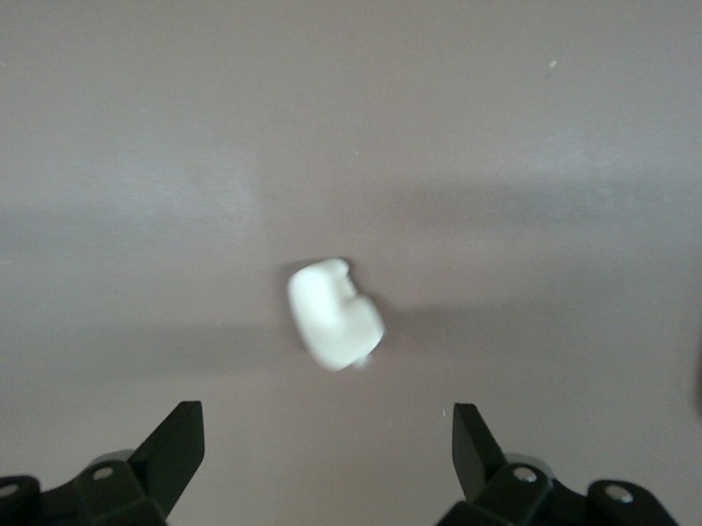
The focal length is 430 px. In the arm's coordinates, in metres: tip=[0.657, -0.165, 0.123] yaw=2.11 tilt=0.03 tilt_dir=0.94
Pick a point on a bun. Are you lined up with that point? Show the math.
Bun: pixel (335, 313)
Going straight down, the gripper lands at: (336, 340)
Error right in the image ≈ -0.001 m
Error up in the image ≈ 0.018 m
Image right, in the arm's axes = (cos(yaw), sin(yaw)) = (cos(2.11), sin(2.11)) = (-0.513, 0.858)
Image up, in the arm's axes = (-sin(yaw), cos(yaw)) = (-0.858, -0.513)
Move = error right · image right + error up · image up = -0.001 · (-0.513, 0.858) + 0.018 · (-0.858, -0.513) = (-0.015, -0.010) m
New position = tip + move = (0.657, -0.165) + (-0.015, -0.010) = (0.642, -0.175) m
Distance to move = √((-0.015)² + (-0.010)²) = 0.018 m
Lined up (within 0.02 m)? 0.018 < 0.02, so yes
